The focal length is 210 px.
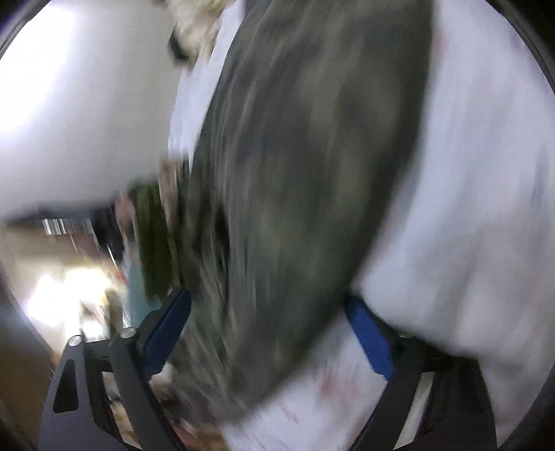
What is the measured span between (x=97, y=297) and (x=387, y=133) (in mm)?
3626

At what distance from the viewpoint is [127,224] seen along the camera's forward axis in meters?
1.01

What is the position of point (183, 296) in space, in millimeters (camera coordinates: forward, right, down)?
(104, -46, 36)

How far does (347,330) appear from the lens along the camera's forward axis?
0.09m

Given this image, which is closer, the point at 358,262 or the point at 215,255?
the point at 358,262

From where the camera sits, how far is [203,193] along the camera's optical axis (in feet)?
0.90

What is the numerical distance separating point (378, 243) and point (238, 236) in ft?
0.40

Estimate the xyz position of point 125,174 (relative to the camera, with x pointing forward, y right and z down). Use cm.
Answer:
(124.1, -103.4, -40.4)

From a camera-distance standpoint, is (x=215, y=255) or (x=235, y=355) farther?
(x=215, y=255)

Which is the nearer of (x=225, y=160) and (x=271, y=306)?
(x=271, y=306)

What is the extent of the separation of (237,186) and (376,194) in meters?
0.12

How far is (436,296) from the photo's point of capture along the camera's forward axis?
0.175 feet

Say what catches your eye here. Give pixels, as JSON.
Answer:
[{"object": "sheet", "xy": [468, 208]}, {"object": "pants", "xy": [295, 173]}]

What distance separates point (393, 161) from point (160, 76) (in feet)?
5.04

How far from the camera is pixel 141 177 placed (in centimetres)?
131.1

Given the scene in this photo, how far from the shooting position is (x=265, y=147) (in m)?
0.14

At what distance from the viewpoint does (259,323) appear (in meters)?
0.16

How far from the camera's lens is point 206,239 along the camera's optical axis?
11.43 inches
